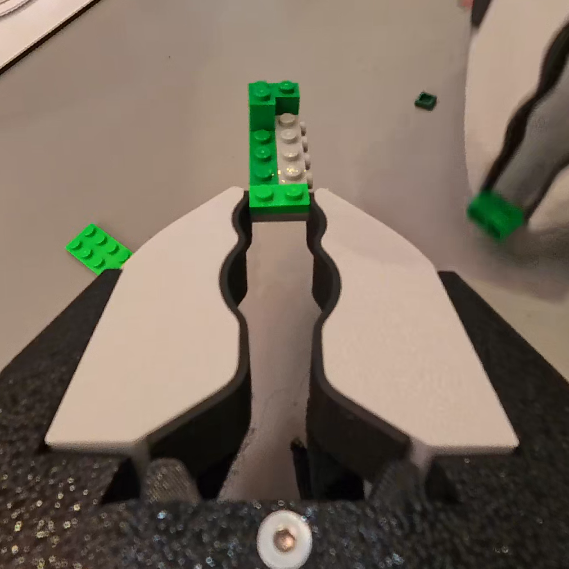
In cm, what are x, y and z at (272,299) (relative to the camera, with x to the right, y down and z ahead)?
(-0.5, 0.3, 17.8)

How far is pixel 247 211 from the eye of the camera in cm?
12.0

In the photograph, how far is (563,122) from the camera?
0.194 metres

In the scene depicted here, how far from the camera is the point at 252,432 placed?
0.159 m

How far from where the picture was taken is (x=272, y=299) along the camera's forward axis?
0.178 meters

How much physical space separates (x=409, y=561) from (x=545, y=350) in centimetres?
12.7

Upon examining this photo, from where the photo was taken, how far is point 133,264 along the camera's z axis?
96mm

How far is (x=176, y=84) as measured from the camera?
9.53 inches

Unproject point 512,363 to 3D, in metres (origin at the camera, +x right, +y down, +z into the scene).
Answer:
(0.038, 0.012, 0.078)

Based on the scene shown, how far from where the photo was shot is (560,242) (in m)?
0.171

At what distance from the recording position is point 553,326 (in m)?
0.159

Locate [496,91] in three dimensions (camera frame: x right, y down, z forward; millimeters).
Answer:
(66, -61, 134)

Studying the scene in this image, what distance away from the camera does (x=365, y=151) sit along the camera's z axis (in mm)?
203
